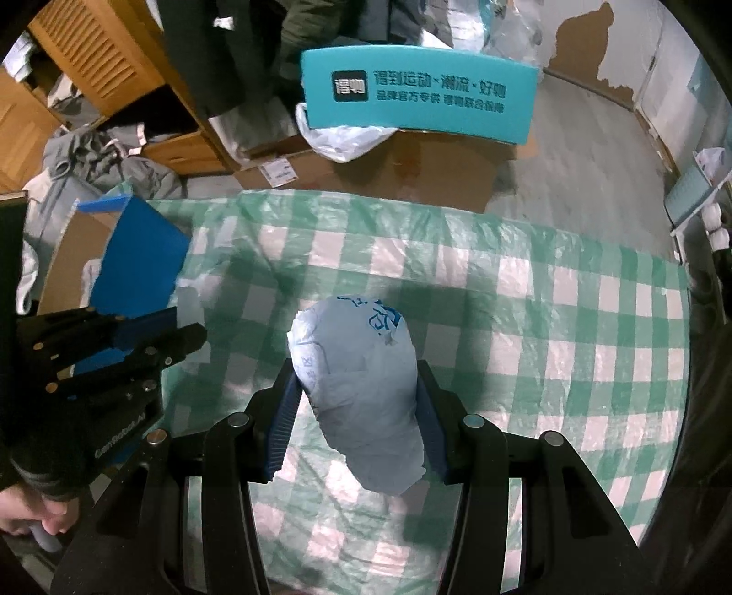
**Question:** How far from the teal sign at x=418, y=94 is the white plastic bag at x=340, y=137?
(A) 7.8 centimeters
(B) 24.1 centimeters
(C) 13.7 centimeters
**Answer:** C

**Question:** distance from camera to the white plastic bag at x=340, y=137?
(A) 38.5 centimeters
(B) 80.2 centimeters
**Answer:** A

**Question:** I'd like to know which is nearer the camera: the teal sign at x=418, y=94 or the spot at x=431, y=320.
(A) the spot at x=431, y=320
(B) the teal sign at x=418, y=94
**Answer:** A

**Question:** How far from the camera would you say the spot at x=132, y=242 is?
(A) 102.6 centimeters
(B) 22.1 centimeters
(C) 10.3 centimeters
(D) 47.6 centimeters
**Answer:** B

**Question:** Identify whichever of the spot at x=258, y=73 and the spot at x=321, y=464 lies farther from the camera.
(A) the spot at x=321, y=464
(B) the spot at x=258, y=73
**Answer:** B

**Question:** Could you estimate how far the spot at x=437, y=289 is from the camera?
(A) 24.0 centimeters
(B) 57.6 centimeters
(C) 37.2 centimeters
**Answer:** A

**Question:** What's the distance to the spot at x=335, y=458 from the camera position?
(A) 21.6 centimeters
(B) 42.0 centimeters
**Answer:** A

